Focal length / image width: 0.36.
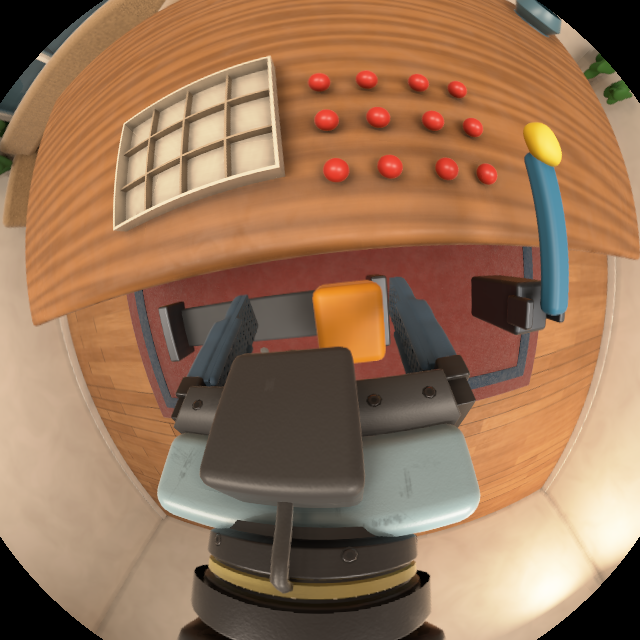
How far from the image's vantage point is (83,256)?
0.266 metres

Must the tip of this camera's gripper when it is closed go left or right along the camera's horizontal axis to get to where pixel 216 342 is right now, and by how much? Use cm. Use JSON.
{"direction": "left", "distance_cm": 5.4}

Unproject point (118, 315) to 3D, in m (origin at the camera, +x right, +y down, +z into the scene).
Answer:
(-1.353, -0.030, 1.153)

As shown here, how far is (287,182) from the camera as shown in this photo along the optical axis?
22.9 centimetres

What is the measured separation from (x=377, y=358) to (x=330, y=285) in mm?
70

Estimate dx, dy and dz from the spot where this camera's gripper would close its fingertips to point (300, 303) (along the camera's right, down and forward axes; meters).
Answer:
(-0.020, -0.006, 0.089)

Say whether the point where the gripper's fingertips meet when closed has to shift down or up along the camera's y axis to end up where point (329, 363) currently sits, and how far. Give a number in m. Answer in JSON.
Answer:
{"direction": "down", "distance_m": 0.022}

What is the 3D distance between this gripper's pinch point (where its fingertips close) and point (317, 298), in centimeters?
1.8

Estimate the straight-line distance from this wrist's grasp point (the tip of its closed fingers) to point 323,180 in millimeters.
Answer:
158

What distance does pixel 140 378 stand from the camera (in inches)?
49.04

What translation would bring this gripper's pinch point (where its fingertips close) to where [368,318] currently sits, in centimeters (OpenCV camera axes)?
(3.7, 1.1, 1.7)

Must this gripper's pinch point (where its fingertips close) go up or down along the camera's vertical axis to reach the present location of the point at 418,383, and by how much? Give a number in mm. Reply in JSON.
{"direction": "down", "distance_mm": 32}

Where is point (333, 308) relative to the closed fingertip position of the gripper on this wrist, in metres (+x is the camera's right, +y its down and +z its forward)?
(0.011, 0.003, 0.017)

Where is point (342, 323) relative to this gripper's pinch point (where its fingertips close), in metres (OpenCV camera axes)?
(0.018, 0.015, 0.019)

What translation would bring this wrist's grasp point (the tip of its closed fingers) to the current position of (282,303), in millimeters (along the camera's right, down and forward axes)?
(-40, -6, 91)

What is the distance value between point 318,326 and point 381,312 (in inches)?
1.97

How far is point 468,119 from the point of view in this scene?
170 mm

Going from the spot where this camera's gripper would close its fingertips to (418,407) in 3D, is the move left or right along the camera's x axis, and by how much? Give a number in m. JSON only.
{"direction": "right", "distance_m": 0.029}

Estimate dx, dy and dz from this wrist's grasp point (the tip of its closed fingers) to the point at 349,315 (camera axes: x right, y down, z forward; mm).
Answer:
(23, 8, 17)

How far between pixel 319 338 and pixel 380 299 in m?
0.057
